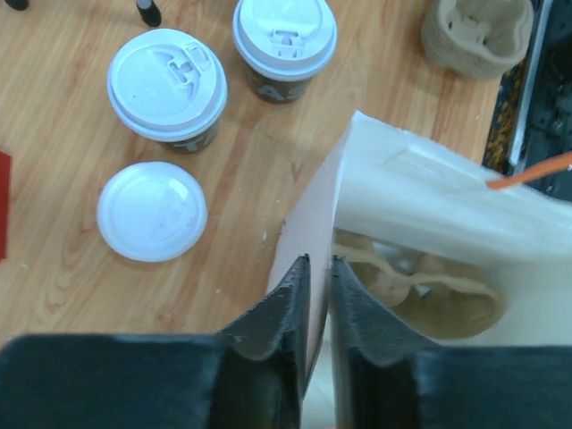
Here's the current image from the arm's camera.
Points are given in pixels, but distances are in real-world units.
pixel (x=310, y=19) → pixel (x=505, y=119) length = 29.1cm
pixel (x=310, y=19)/pixel (x=424, y=59) closer to camera = pixel (x=310, y=19)
which nearer pixel (x=25, y=316) or pixel (x=505, y=119) = pixel (x=25, y=316)
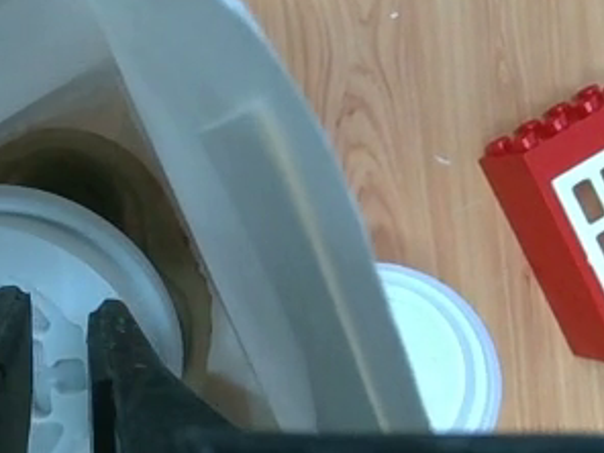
pixel (x=598, y=19) → pixel (x=449, y=270) length = 13.1cm
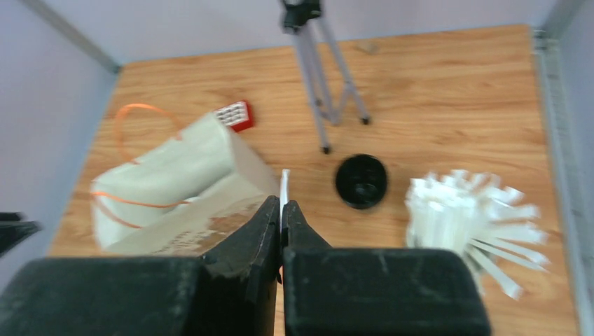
pixel (x=533, y=313) → pixel (x=521, y=71) length = 44.9cm
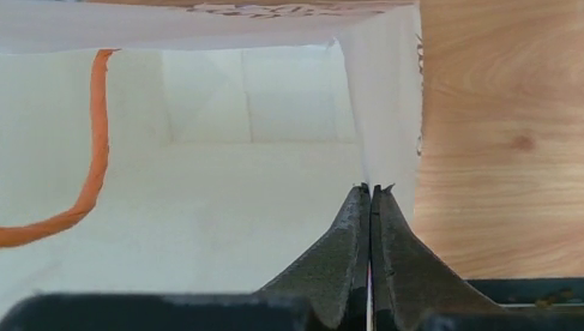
pixel (x=569, y=50) → pixel (x=564, y=241) length = 15.5cm
